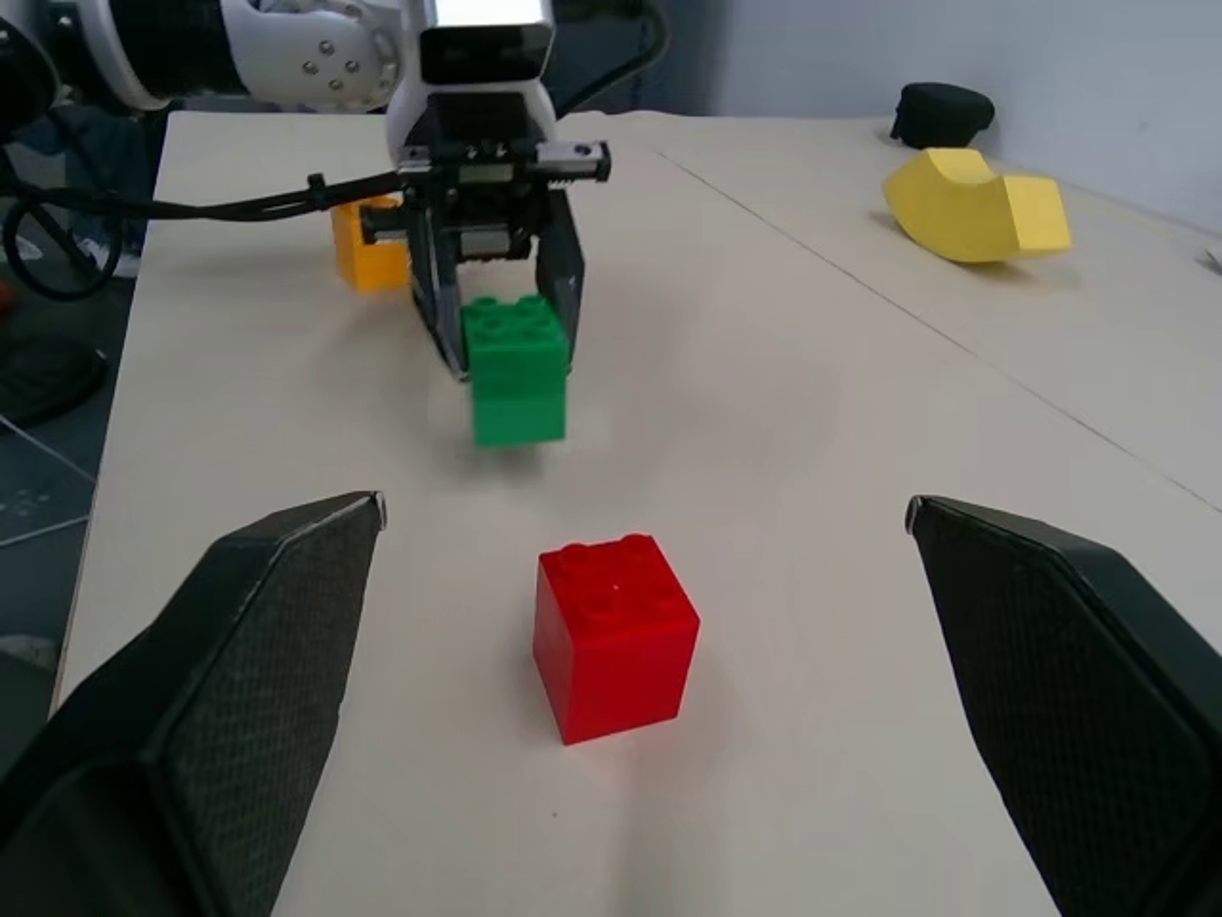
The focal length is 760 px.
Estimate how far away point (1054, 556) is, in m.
0.071
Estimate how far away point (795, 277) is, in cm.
44.8
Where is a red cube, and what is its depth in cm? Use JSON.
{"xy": [617, 625], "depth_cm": 17.1}
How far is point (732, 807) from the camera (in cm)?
17.4
